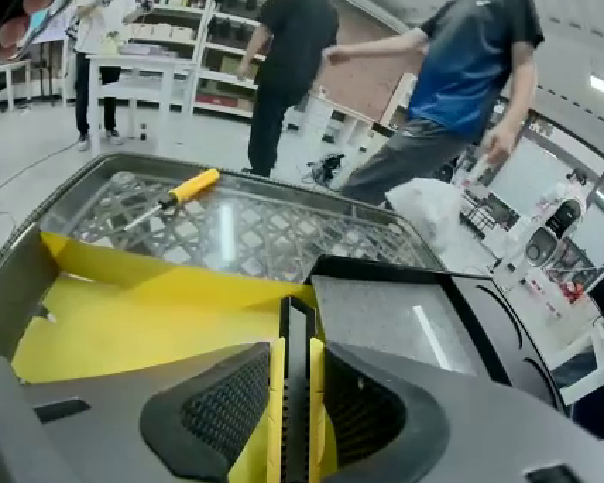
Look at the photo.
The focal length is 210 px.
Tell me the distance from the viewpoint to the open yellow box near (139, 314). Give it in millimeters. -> 137 millimeters
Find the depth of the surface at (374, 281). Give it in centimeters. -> 16.5 centimeters
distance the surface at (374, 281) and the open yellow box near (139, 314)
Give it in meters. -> 0.189 meters
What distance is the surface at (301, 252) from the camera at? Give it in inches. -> 10.9 inches
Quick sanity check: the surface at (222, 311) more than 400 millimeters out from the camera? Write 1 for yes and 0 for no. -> 0
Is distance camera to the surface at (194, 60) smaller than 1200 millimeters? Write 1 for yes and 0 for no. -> 0
